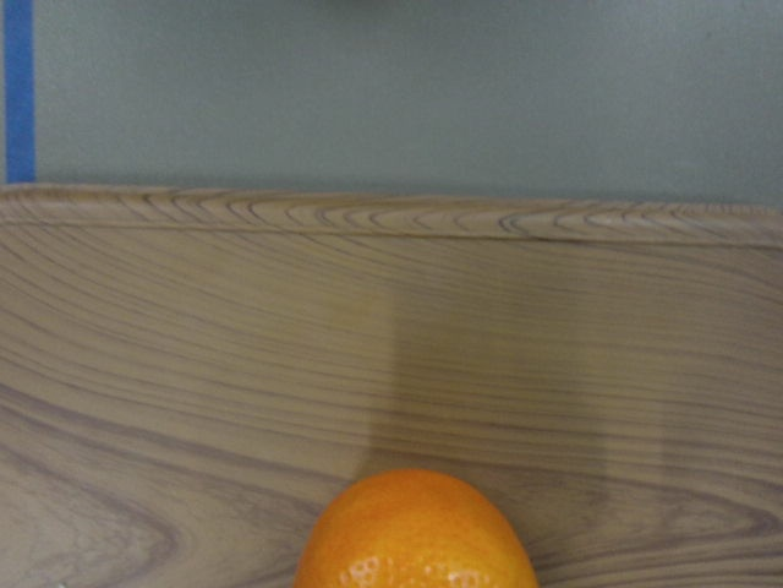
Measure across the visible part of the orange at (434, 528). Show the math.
Real span ≈ 5.6 cm
Edges: (313, 528), (512, 528)
Span in the image = 512 − 313 = 199 px
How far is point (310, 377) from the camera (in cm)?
18.4
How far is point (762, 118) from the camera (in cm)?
19.3
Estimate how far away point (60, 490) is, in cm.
18.4
